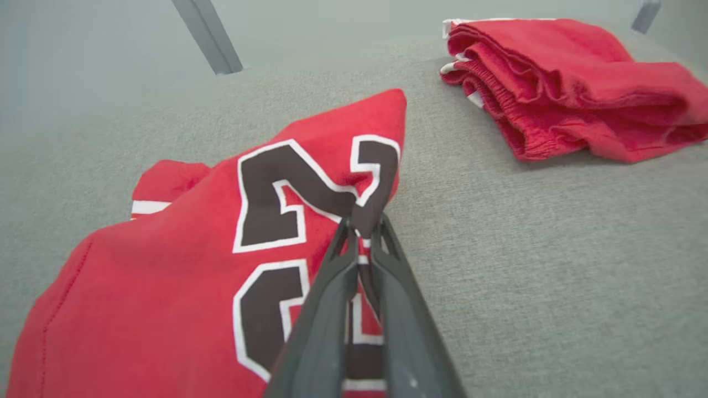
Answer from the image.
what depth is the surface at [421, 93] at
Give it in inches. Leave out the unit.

9.7

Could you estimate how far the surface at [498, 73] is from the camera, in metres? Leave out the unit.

0.179

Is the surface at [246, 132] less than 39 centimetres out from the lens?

yes

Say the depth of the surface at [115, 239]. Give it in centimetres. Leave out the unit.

15.4

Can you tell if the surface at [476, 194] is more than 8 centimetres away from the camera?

yes

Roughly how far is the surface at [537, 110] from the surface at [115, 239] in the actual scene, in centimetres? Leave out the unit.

26.3

